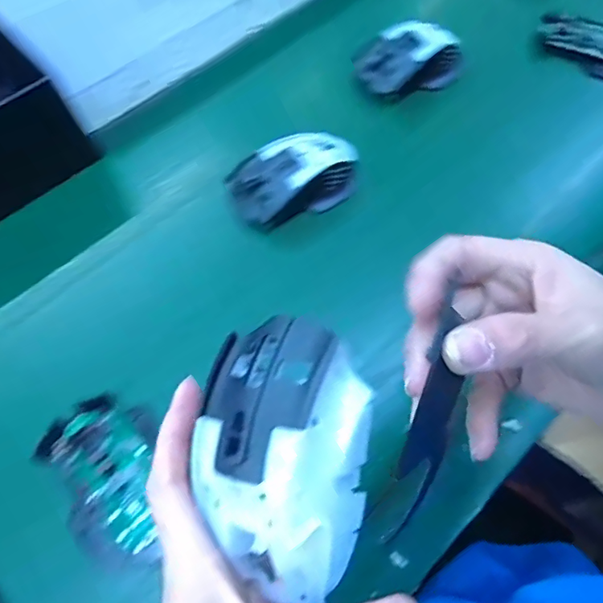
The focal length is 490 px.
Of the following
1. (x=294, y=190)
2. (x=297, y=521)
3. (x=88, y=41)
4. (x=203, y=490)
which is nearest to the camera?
(x=297, y=521)

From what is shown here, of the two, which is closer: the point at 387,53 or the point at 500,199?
the point at 387,53

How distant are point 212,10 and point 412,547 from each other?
0.56 m

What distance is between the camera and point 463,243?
18.7 cm

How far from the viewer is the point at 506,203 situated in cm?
53.6

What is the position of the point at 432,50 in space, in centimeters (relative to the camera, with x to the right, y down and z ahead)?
(12.4, -23.6, 45.0)

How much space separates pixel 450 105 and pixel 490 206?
12.3cm

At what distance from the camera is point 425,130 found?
570 mm

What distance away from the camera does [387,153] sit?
0.60 metres

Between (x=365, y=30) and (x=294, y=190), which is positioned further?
(x=365, y=30)

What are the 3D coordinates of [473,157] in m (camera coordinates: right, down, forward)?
(0.197, -0.164, 0.543)

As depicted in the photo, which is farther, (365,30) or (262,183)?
(365,30)

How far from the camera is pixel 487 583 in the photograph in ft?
1.28

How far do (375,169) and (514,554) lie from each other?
1.470 feet

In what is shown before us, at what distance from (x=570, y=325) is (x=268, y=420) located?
0.375ft

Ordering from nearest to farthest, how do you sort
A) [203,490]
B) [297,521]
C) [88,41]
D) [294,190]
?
[297,521]
[203,490]
[294,190]
[88,41]

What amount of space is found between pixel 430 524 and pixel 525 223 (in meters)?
0.35

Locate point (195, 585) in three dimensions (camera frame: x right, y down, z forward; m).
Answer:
(-0.037, 0.101, 0.177)

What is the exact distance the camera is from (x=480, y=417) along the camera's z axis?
18.4 centimetres

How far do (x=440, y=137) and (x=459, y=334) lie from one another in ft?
1.51

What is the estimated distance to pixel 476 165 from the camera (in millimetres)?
544

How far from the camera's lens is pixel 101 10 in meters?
0.55

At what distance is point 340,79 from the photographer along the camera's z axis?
0.62 m
